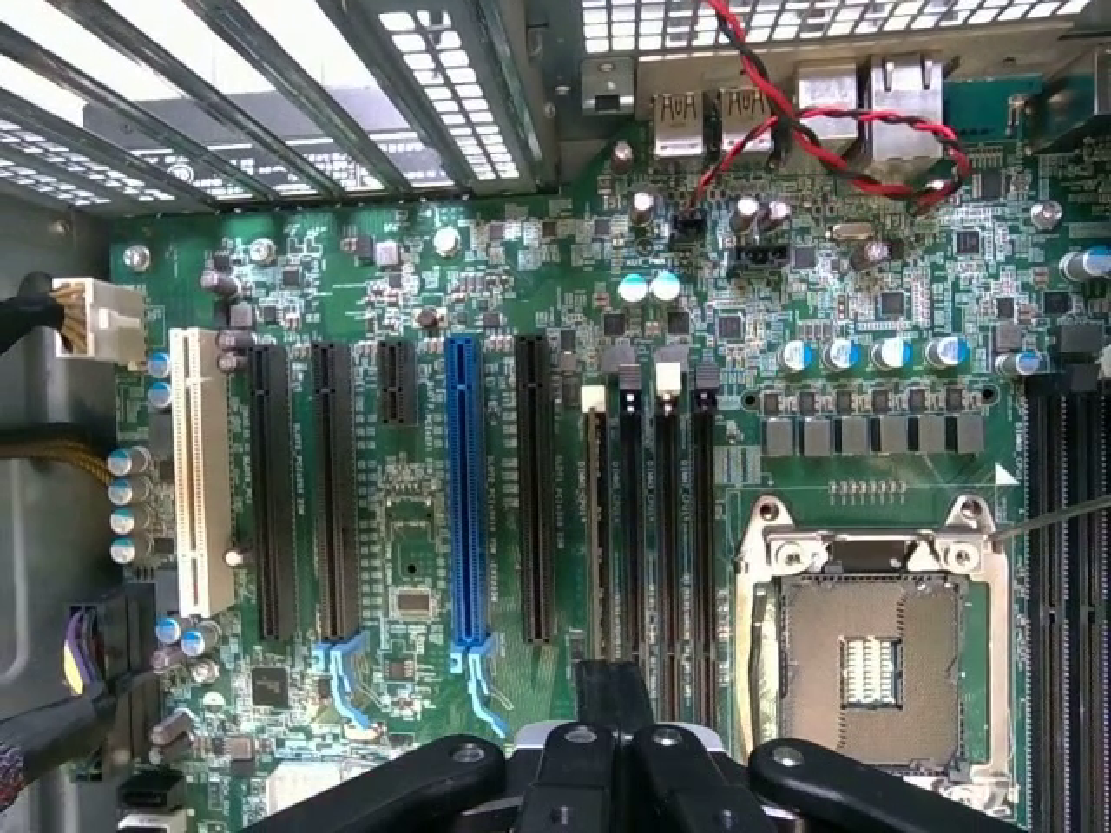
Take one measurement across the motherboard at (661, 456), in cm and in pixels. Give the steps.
Real span ≈ 26.6 cm
Edge pixels: (152, 462), (1037, 452)
Apparent span = √((1037 − 152)² + (462 − 452)²) = 885 px
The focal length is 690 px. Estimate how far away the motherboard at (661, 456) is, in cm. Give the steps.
Distance = focal length × real span ÷ apparent span = 690 × 26.6 ÷ 885 = 20.7 cm
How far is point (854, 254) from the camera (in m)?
0.192
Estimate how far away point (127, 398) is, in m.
0.218
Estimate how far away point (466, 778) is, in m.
0.087
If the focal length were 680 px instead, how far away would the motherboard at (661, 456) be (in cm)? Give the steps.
Distance = focal length × real span ÷ apparent span = 680 × 26.6 ÷ 885 = 20.4 cm
